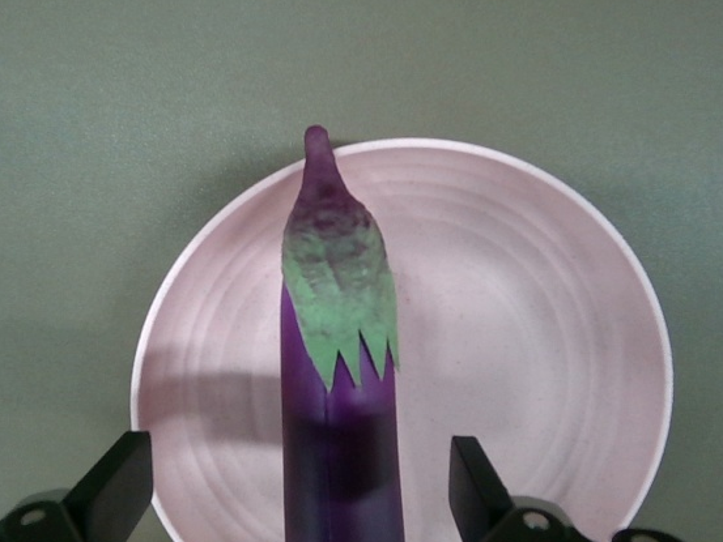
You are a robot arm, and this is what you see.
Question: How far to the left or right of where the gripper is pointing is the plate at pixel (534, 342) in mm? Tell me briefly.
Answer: 90 millimetres right, more or less.

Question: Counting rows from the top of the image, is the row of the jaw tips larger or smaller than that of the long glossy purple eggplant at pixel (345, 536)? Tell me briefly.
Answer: The row number is smaller for the jaw tips.

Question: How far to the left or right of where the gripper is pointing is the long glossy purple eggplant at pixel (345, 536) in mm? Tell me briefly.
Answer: 14 millimetres right, more or less.

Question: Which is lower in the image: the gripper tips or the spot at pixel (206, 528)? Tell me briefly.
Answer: In the image, the spot at pixel (206, 528) appears lower than the gripper tips.

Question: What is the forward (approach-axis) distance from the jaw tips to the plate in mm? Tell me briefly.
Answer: 40 millimetres ahead.

